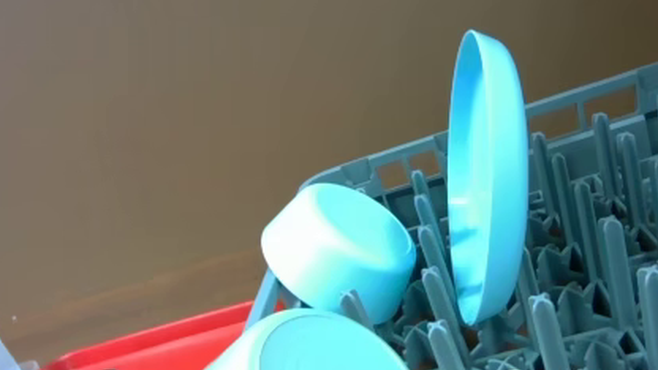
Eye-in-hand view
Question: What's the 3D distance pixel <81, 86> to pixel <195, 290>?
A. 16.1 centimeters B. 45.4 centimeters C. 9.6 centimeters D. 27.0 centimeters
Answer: D.

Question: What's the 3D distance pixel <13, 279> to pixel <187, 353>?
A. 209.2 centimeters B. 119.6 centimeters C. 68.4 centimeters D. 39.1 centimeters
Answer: D.

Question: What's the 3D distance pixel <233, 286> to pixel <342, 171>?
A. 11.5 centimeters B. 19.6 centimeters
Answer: B.

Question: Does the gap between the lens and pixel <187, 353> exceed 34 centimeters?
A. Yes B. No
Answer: A.

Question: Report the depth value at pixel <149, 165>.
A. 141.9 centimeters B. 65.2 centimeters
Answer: B.

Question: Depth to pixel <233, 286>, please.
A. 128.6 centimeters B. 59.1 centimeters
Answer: B.

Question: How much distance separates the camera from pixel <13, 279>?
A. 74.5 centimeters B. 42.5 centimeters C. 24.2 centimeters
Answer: A.

